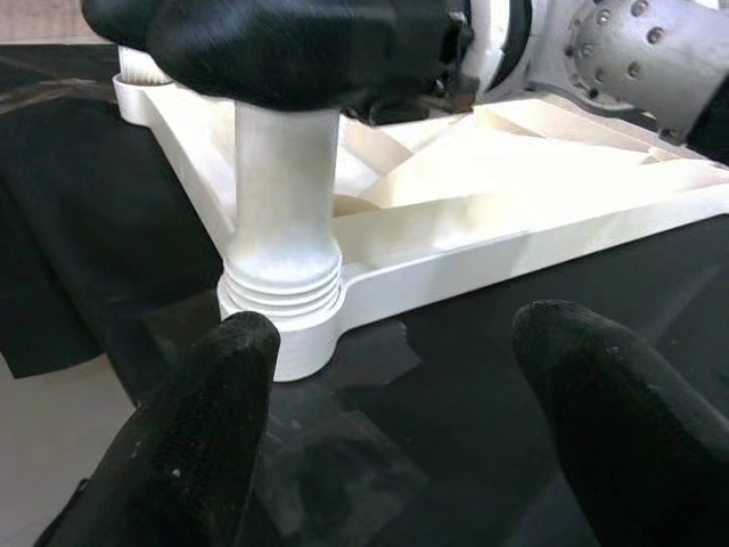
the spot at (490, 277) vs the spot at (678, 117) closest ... the spot at (678, 117)
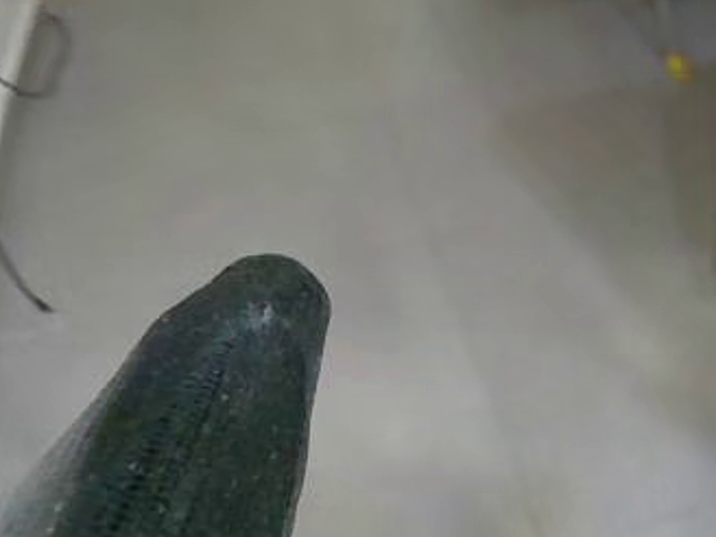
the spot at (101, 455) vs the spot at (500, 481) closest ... the spot at (101, 455)
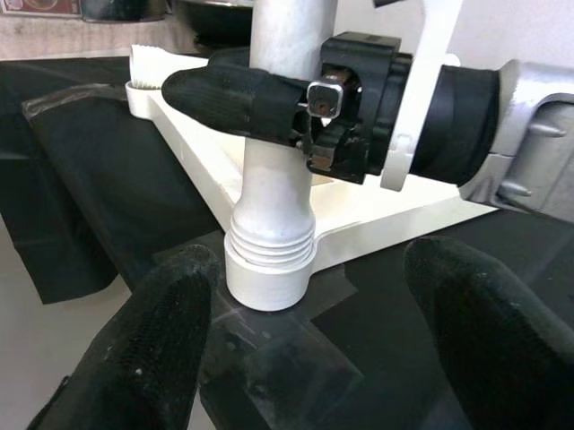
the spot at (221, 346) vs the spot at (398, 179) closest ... the spot at (398, 179)
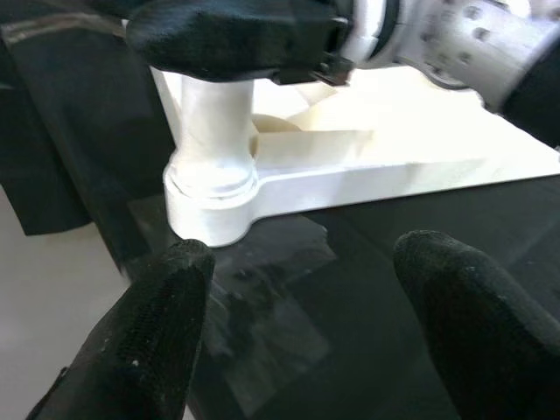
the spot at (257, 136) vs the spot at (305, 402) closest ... the spot at (305, 402)
